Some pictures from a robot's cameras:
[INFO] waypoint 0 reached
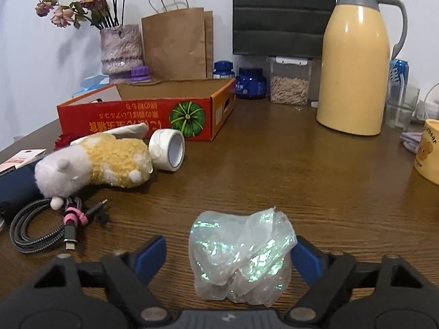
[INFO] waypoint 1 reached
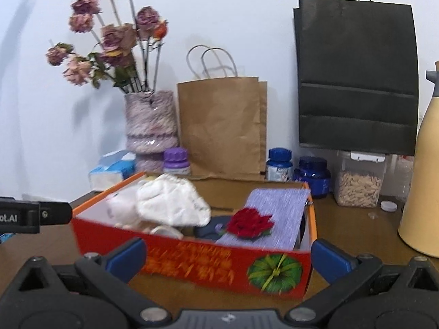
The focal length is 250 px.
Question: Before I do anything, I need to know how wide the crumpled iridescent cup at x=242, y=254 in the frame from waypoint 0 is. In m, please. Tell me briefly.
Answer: Something like 0.057 m.

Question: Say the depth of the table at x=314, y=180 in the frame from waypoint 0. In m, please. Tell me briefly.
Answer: The depth is 0.289 m.

